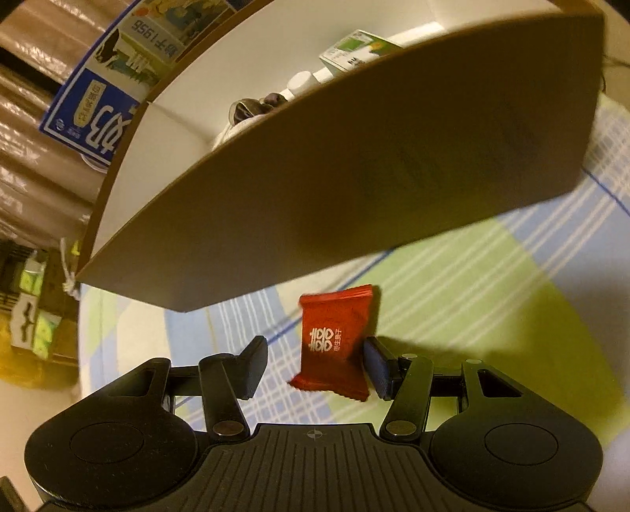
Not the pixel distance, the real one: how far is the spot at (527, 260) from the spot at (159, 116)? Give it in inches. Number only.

15.7

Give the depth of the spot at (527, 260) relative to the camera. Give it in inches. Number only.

5.2

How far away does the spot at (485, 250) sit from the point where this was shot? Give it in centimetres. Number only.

14.7

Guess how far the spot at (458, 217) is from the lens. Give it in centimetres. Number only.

14.7

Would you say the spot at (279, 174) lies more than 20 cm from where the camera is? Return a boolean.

False

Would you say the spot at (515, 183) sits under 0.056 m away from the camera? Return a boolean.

False

